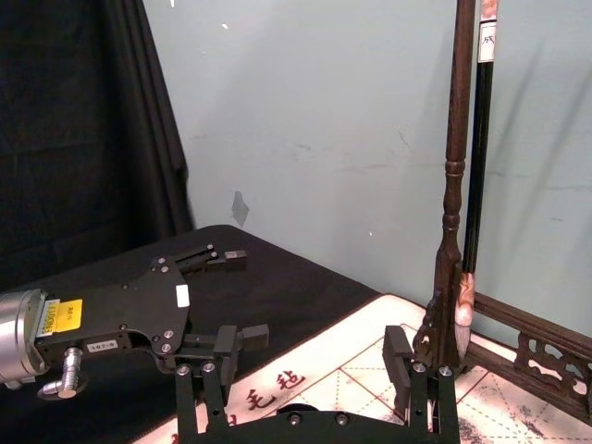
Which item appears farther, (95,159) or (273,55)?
(95,159)

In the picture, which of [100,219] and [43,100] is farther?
[100,219]

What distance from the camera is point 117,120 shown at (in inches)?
34.09

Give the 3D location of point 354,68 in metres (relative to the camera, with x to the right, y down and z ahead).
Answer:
(0.073, -0.184, 0.436)

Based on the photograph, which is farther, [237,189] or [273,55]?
[237,189]

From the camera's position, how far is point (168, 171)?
888 millimetres

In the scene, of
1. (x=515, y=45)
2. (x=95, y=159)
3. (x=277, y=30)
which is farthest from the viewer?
(x=95, y=159)

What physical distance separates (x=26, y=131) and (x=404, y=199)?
0.77 metres

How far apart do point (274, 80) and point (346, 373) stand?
16.64 inches

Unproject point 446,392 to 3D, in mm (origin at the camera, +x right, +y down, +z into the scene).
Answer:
(53, 59, 126)

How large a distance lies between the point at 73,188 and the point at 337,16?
701 millimetres

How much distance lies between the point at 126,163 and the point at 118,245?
20.9cm

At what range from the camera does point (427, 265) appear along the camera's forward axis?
0.43 m

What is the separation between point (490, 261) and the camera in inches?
14.43

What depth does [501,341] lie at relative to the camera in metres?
0.37

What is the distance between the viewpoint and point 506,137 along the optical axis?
32.5 cm

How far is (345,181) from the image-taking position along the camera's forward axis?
498 mm

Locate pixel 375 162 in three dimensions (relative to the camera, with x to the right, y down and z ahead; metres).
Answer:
(0.100, -0.074, 0.451)

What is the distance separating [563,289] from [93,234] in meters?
0.91

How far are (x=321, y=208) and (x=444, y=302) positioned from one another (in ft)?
0.95

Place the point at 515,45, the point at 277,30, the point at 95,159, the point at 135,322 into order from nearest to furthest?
the point at 135,322, the point at 515,45, the point at 277,30, the point at 95,159

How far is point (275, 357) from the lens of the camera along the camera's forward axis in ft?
1.27

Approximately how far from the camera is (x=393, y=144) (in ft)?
1.38
